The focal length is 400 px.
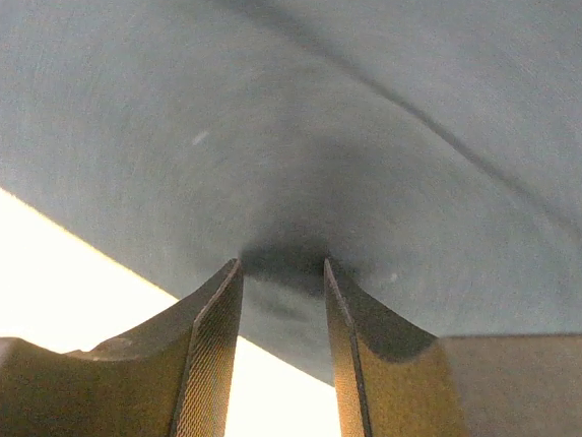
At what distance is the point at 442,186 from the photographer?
4.98 inches

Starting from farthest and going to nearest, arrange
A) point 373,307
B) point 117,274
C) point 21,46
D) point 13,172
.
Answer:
point 117,274 > point 13,172 > point 21,46 > point 373,307

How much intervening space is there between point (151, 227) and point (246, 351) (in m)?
0.072

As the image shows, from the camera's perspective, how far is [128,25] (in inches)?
4.60

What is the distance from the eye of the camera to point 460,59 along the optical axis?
0.107 m

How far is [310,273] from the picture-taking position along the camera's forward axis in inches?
6.05

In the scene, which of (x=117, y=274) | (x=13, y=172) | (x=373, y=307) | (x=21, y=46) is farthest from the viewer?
(x=117, y=274)

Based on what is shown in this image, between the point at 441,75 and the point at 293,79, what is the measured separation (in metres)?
0.042

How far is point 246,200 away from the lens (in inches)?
5.57

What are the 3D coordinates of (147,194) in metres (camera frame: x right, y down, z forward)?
(-0.052, -0.009, 0.147)

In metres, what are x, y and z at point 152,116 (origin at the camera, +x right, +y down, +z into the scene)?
(-0.045, -0.033, 0.131)

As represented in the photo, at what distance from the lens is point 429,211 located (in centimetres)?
13.2

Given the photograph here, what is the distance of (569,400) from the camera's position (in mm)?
30

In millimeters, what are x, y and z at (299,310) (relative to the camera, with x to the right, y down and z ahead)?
(3, 38, 165)

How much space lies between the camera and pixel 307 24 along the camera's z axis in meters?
0.109

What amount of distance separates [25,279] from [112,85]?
0.359 ft

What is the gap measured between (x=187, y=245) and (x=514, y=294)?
4.83 inches

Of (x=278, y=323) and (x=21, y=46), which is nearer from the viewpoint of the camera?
(x=21, y=46)

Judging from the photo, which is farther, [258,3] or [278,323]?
[278,323]

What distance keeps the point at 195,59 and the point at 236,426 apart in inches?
7.43

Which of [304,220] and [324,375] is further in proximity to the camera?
[324,375]

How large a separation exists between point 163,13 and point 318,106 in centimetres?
5.1

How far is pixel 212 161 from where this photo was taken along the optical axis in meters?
0.136
